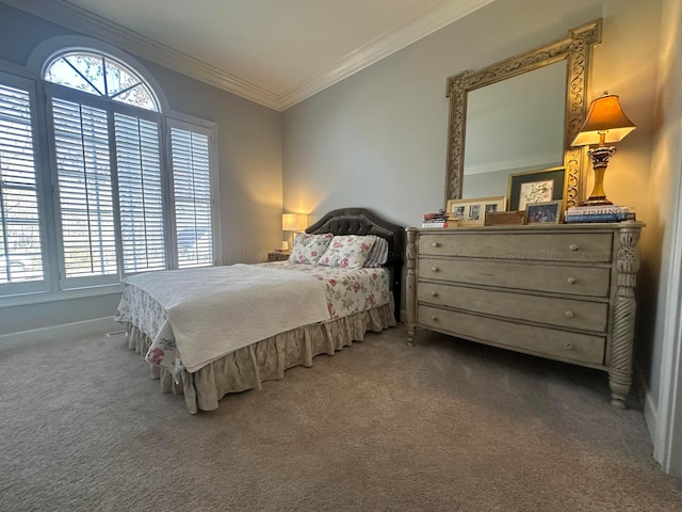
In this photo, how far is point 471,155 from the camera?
256 cm

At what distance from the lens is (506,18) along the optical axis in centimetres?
232

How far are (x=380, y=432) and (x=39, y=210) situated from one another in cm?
346

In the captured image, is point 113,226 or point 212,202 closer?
point 113,226

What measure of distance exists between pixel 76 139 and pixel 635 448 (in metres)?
4.64

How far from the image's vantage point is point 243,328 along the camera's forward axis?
67.6 inches

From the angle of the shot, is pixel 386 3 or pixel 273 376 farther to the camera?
pixel 386 3

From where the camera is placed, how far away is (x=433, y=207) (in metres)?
2.85

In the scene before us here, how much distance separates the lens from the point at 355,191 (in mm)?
3594

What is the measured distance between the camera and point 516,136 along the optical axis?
2318mm

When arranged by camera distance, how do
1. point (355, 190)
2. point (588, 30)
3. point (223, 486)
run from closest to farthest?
point (223, 486) < point (588, 30) < point (355, 190)

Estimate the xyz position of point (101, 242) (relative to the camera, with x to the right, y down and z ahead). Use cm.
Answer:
(-250, -14, 295)

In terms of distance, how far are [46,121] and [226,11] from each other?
6.42 feet

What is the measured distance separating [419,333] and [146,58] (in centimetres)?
421

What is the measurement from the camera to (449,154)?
268 centimetres

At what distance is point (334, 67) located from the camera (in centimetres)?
357

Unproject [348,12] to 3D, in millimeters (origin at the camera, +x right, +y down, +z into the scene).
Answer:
(75, -2297, 2666)

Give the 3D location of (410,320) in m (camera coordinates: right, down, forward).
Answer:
(0.60, 0.55, 2.43)

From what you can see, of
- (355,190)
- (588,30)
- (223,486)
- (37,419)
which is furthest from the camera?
(355,190)

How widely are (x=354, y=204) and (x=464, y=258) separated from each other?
181cm

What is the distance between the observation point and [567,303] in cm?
168

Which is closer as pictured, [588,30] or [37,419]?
[37,419]

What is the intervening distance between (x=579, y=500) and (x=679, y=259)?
1001 mm
